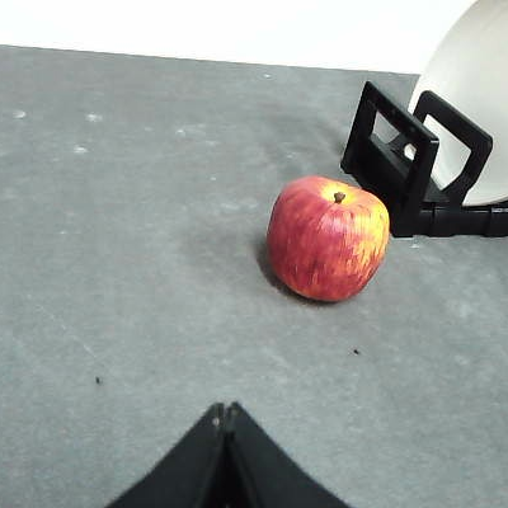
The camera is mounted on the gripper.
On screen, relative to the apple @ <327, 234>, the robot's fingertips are lower.
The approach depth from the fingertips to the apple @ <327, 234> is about 8 inches.
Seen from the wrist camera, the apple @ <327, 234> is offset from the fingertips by 2 inches right.
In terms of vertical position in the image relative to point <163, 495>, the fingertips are further up.
